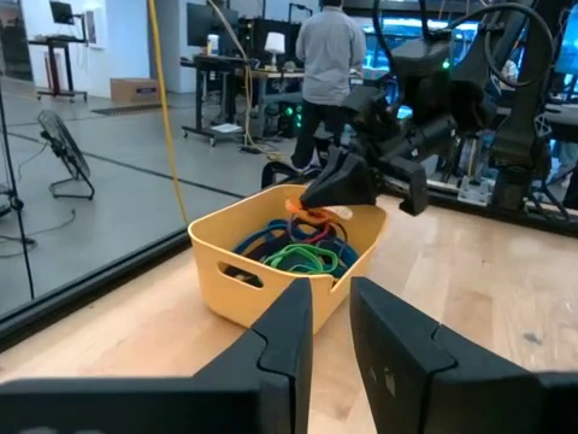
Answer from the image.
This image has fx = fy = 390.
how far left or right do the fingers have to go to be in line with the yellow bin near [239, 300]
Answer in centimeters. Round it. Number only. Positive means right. -6
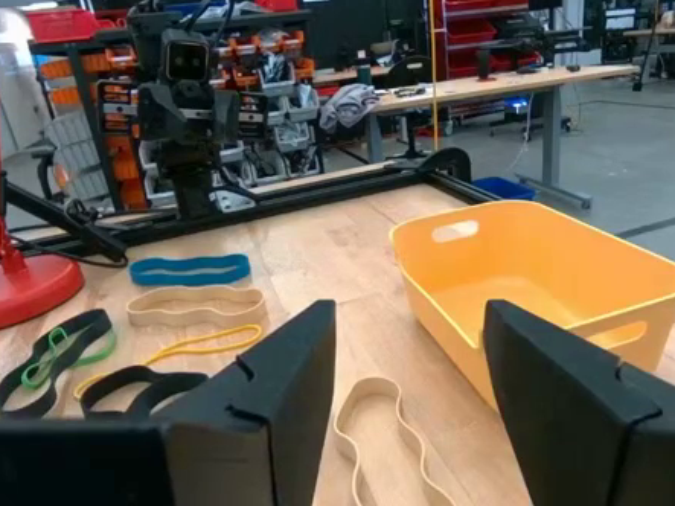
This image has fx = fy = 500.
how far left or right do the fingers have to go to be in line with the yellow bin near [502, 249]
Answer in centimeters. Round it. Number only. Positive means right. 12
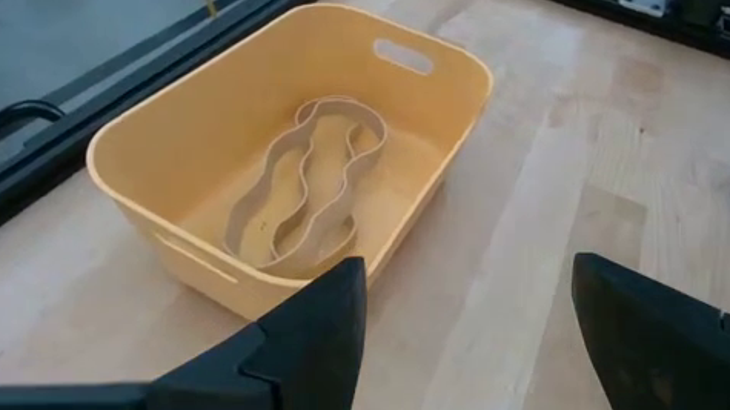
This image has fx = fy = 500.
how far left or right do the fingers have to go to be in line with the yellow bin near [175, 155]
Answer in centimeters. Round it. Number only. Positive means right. -15
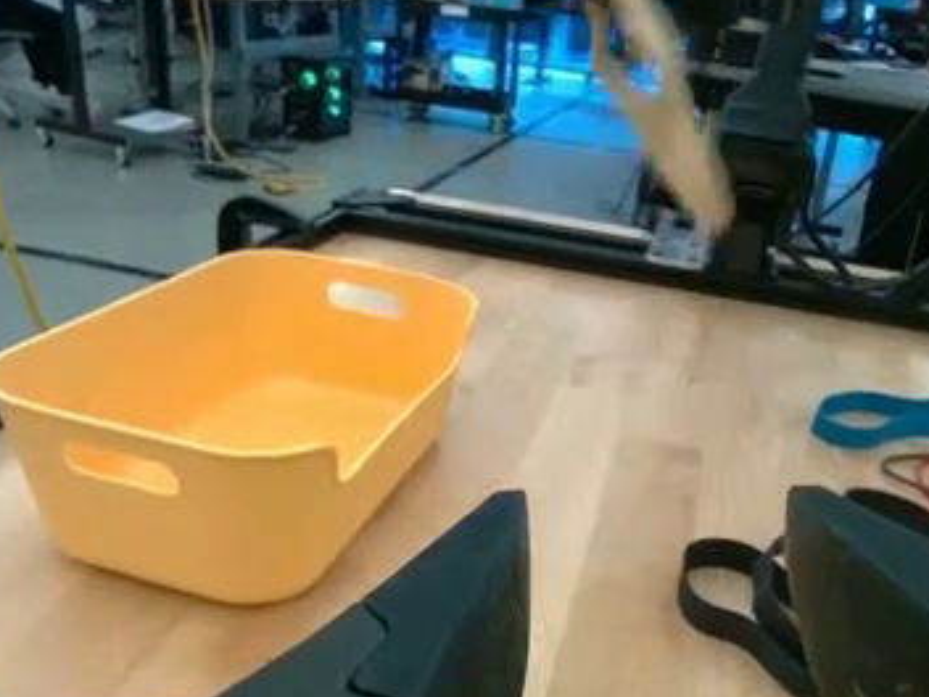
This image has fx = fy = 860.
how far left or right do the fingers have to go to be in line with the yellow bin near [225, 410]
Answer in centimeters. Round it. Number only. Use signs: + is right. -20
